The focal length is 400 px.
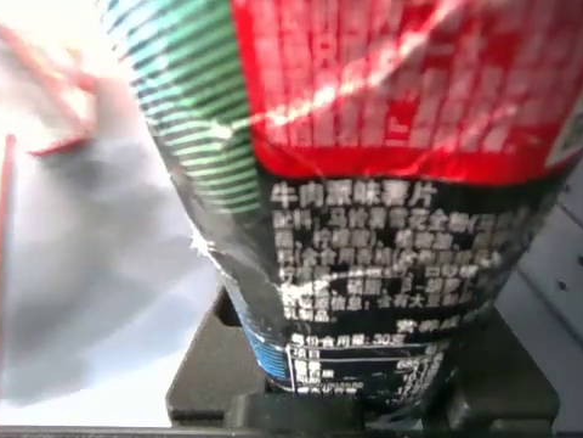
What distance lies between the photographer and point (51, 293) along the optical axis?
265mm

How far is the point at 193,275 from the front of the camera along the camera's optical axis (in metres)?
0.260

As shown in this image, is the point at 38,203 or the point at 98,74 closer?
the point at 38,203

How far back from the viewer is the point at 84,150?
34.0 centimetres

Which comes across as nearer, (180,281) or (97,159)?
(180,281)

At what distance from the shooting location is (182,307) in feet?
0.816

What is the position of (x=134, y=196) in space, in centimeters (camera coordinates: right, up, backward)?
(-11.8, 1.7, -30.6)

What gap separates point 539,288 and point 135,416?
23.2 centimetres

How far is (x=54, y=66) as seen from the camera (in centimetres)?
31.1

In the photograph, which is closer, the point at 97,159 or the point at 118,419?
the point at 118,419

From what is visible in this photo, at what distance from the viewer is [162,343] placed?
0.236 metres

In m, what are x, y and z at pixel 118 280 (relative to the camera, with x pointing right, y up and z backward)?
(-0.113, -0.040, -0.266)

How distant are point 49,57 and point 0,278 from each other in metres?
0.165

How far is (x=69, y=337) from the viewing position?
245 millimetres

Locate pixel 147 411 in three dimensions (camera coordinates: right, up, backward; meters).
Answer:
(-0.077, -0.103, -0.216)

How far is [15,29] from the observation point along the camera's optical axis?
0.259 metres

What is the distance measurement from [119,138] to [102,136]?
0.016m

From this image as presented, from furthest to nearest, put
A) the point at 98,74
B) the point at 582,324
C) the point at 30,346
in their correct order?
the point at 98,74
the point at 30,346
the point at 582,324

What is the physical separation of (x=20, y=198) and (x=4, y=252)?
4.9 centimetres

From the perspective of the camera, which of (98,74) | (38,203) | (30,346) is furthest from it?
(98,74)

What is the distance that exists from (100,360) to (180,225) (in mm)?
98

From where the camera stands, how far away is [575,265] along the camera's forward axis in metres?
0.184

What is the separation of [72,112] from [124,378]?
0.209 m
